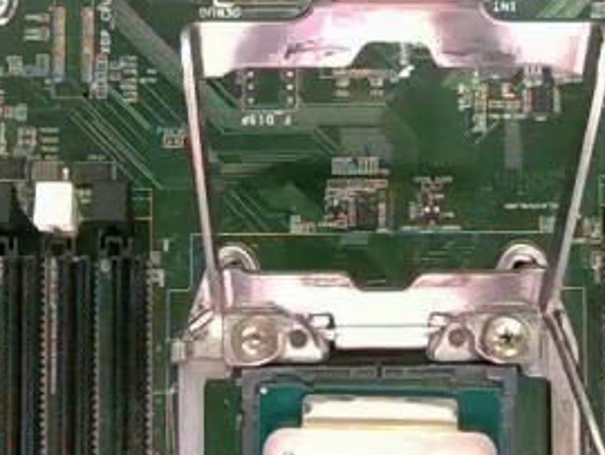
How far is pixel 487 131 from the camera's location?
0.560 ft

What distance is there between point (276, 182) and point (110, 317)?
0.132ft

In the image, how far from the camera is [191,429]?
171 millimetres

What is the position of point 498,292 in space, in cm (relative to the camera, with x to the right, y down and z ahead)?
(3.7, 1.2, 16.6)

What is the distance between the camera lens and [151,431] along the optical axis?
17.2 cm

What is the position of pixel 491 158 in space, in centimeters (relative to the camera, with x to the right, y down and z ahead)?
(3.7, -1.4, 17.1)

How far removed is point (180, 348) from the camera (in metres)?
0.171

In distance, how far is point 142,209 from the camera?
0.173 metres

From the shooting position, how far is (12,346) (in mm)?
172

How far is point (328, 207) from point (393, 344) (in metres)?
0.028

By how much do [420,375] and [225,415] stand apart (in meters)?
0.037

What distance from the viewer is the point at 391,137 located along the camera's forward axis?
171 millimetres

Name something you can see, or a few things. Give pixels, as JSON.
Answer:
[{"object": "cpu cover", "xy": [391, 39]}, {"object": "thin wire locking lever", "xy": [594, 444]}]

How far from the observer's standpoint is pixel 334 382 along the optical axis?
0.167m

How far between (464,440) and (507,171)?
0.166 ft
